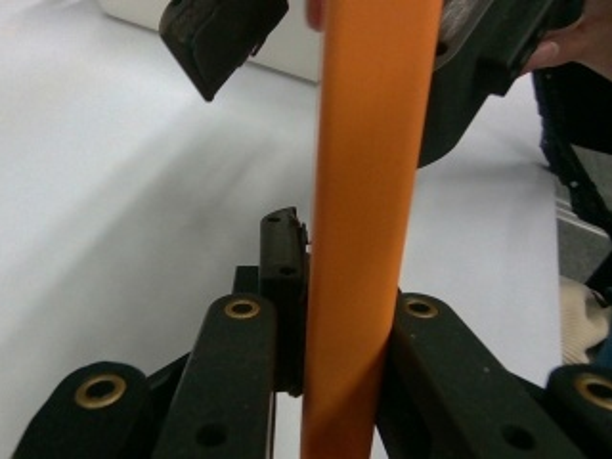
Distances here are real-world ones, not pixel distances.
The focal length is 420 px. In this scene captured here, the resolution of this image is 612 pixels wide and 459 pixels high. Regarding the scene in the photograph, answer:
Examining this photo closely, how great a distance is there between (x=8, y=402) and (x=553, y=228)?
30.8 centimetres

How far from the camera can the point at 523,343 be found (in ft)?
0.71

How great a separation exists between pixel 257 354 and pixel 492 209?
25.1 cm

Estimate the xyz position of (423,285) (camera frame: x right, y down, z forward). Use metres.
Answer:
(0.062, 0.030, 0.226)

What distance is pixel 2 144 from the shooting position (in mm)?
233

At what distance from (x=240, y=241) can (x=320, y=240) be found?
0.531 feet

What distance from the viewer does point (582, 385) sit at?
6.1 centimetres

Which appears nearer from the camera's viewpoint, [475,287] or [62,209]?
[62,209]

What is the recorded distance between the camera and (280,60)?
1.064ft

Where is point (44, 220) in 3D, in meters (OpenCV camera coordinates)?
(-0.137, -0.005, 0.205)

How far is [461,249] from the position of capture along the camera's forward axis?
24.9 cm

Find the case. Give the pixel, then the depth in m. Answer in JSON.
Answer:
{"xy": [358, 230], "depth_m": 0.063}

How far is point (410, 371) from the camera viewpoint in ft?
0.22

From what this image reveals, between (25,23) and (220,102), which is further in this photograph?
(25,23)

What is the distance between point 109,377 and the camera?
58mm

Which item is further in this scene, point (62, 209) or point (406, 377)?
point (62, 209)

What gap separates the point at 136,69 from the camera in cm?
30.7

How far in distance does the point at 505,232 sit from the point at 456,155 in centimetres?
7.0
